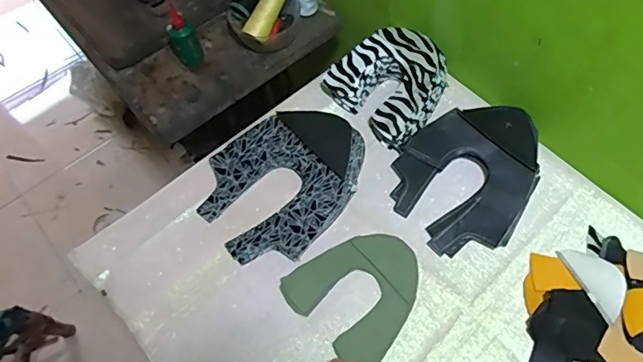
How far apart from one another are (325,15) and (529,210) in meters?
0.499

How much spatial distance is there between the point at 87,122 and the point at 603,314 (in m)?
1.662

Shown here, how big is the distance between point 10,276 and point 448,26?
1342 millimetres

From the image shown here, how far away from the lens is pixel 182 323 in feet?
2.192

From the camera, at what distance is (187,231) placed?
0.723 metres

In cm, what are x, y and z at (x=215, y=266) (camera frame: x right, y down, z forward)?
(-14.1, 11.4, 69.9)

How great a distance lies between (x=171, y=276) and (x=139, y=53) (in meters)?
0.417

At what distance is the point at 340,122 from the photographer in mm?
708

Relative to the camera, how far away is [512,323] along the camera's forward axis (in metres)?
0.627

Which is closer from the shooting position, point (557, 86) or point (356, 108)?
point (557, 86)

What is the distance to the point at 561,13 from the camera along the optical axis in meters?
0.555

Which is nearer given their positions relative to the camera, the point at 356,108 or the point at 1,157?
the point at 356,108

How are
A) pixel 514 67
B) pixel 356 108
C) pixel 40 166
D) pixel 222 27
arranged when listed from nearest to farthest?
pixel 514 67 → pixel 356 108 → pixel 222 27 → pixel 40 166

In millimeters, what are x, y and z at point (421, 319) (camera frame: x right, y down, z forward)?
(129, 176, 640)

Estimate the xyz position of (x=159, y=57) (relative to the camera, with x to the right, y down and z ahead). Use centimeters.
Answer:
(-28.0, -21.8, 88.6)

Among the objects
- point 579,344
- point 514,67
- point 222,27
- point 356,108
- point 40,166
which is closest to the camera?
point 579,344

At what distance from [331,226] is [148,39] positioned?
0.481 m

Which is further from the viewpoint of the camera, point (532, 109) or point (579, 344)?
point (532, 109)

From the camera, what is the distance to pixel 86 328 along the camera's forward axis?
4.616 feet

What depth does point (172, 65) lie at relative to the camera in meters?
0.886

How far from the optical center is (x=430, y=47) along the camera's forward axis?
2.453 feet

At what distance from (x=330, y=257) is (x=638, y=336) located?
39.9cm

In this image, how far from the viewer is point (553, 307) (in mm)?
598
